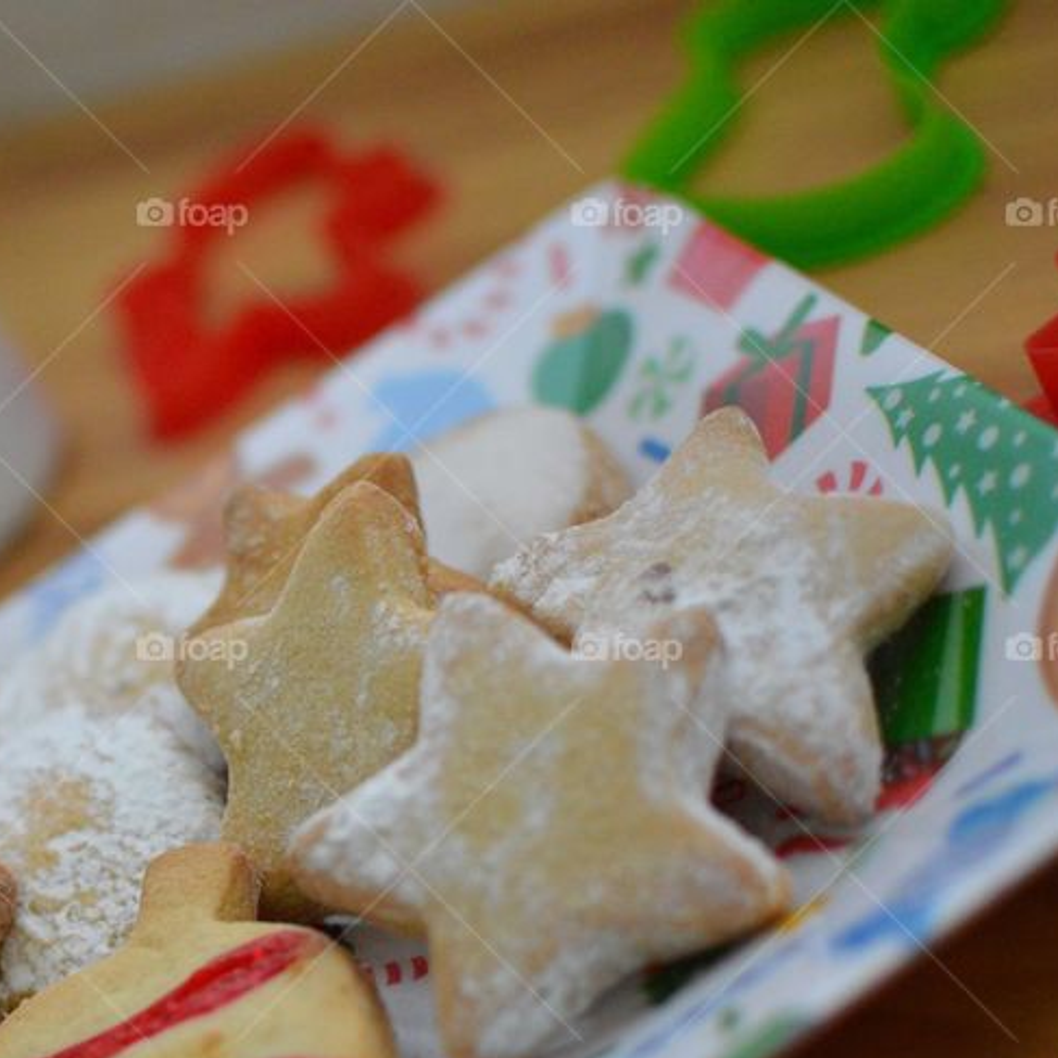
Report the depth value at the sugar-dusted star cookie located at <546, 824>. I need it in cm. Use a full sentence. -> Measured from the camera, the sugar-dusted star cookie located at <546, 824> is 33 cm away.
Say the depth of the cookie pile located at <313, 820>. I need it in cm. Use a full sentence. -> Seen from the camera, the cookie pile located at <313, 820> lies at a depth of 35 cm.
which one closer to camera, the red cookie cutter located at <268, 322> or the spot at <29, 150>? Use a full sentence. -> In the comparison between the red cookie cutter located at <268, 322> and the spot at <29, 150>, the closer to the camera is the red cookie cutter located at <268, 322>.
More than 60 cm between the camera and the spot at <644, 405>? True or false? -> False
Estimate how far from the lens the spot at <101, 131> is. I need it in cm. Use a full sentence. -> The spot at <101, 131> lies at roughly 64 cm from the camera.
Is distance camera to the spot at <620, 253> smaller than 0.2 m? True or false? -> False
